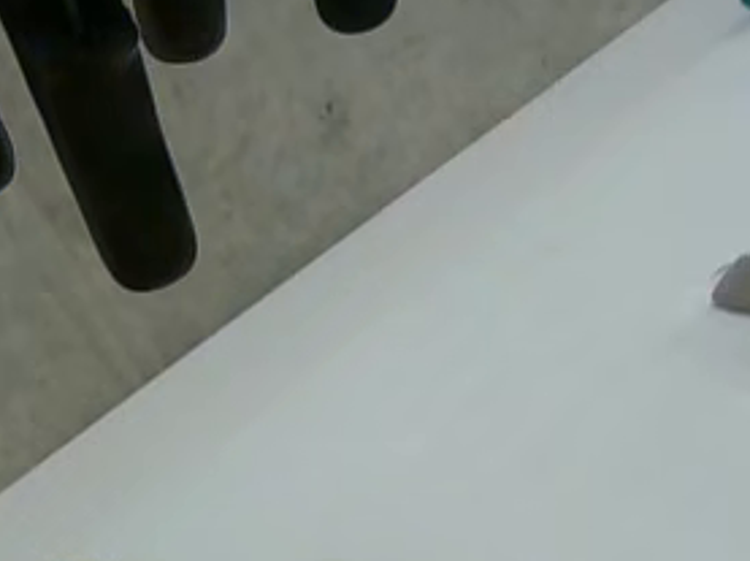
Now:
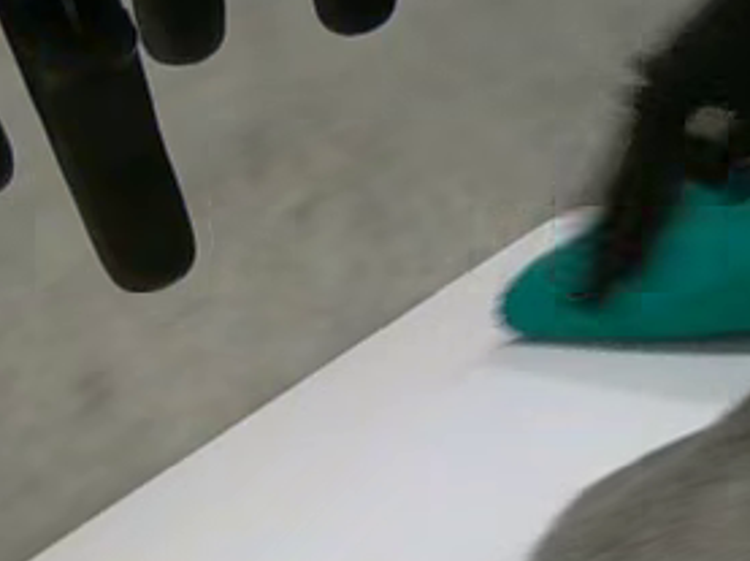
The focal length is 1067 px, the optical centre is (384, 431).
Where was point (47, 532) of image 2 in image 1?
[302, 255]
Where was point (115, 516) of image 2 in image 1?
[367, 233]
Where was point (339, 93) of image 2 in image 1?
out of view
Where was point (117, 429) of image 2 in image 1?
[357, 156]
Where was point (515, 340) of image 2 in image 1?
out of view
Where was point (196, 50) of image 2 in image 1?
on the gripper
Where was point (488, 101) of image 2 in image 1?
out of view
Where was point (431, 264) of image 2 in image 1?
out of view
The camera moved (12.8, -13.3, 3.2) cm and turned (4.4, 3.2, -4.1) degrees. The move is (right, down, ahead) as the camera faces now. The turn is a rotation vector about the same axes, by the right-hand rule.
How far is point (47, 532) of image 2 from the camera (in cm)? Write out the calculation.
Match in image 1: (302, 255)
Lens distortion: small
With the camera's turn undone = (302, 255) rotated by (-4.4, -3.2, 4.1) degrees = (253, 330)
Parallax in x = 253 - 47 = 206 px
Pixels from centre = 253 - 384 = -131 px
Depth = (focal length * move right - pixels from centre * move ahead) / parallax = (1067 * 12.8 - (-131) * 3.2) / 206 = (13657.6 - (-419.2)) / 206 = 14076.8 / 206 = 68.3 cm
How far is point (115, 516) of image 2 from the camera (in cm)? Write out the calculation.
Match in image 1: (367, 233)
Lens distortion: small
With the camera's turn undone = (367, 233) rotated by (-4.4, -3.2, 4.1) degrees = (319, 314)
Parallax in x = 319 - 115 = 204 px
Pixels from centre = 319 - 384 = -65 px
Depth = (focal length * move right - pixels from centre * move ahead) / parallax = (1067 * 12.8 - (-65) * 3.2) / 204 = (13657.6 - (-208)) / 204 = 13865.6 / 204 = 68.0 cm
